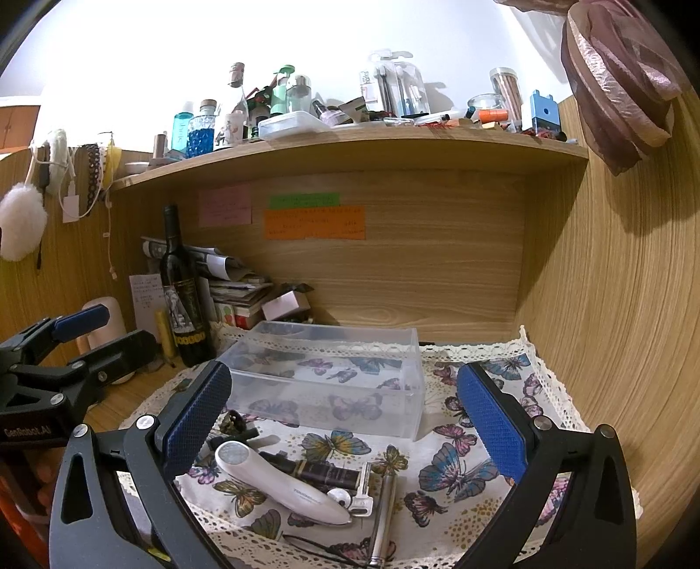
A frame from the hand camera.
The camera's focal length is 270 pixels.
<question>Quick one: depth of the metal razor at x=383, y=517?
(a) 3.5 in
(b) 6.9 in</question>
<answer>(b) 6.9 in</answer>
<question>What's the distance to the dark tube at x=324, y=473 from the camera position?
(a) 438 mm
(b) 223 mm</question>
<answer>(b) 223 mm</answer>
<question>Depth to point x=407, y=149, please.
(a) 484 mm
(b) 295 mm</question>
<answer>(b) 295 mm</answer>
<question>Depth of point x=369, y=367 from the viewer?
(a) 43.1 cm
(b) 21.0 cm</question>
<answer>(a) 43.1 cm</answer>
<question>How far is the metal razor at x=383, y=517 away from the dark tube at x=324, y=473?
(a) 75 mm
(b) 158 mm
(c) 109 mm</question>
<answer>(a) 75 mm</answer>
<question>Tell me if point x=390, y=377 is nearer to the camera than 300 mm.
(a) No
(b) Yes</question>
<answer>(a) No</answer>
